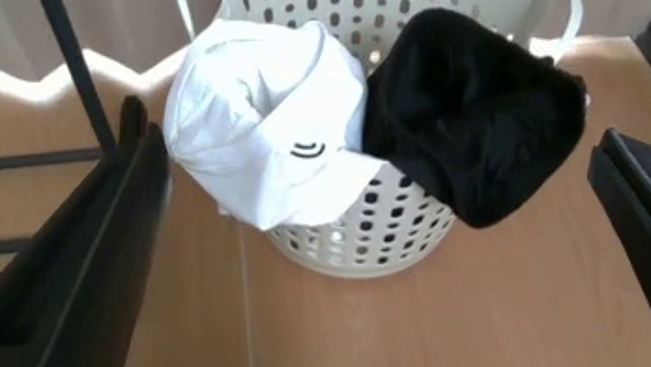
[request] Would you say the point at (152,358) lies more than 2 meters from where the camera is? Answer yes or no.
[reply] No.
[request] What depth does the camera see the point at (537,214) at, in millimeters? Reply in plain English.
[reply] The distance from the camera to the point at (537,214) is 954 millimeters.
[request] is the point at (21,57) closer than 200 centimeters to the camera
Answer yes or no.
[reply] Yes.
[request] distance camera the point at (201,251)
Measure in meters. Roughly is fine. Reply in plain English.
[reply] The point at (201,251) appears at a camera distance of 0.90 meters.
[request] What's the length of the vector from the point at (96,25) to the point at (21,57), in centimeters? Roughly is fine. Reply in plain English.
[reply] The real-world distance between the point at (96,25) and the point at (21,57) is approximately 14 centimeters.
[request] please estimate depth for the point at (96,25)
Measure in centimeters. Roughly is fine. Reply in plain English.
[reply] Along the camera's viewing axis, the point at (96,25) is 103 centimeters out.
